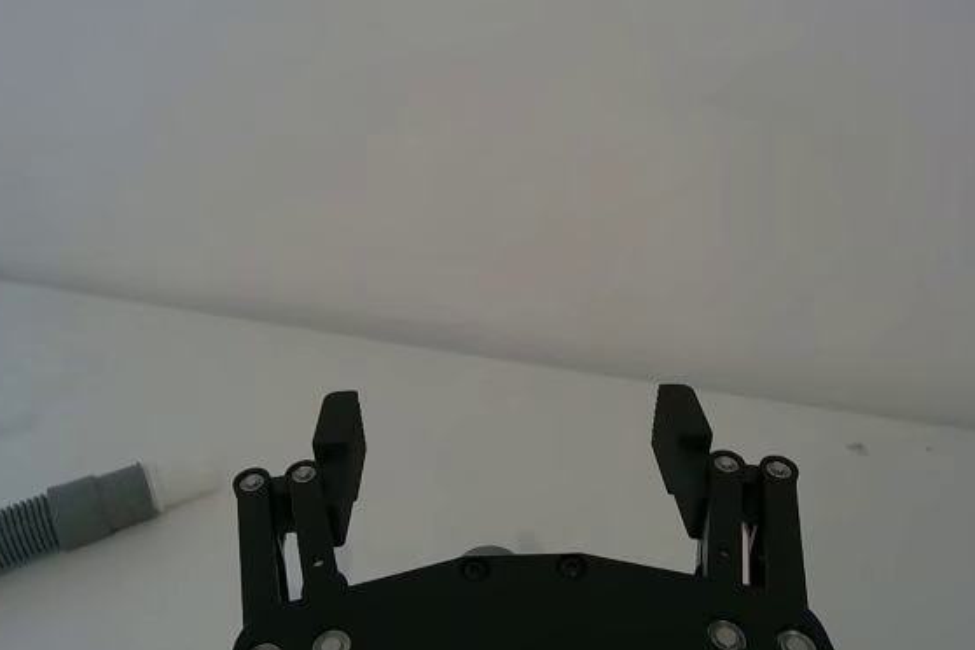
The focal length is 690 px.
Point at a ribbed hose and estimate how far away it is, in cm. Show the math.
Position in the image: (25, 526)
Edge pixels: (16, 504), (39, 557)
Size in pixels = sqrt((39 - 16)^2 + (557 - 504)^2) = 58 px
Actual size: about 2.4 cm
Depth = focal length * actual size / size in pixels = 690 * 2.4 / 58 = 28.6 cm
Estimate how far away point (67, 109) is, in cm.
46.8
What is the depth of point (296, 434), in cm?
37.2
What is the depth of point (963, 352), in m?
0.40
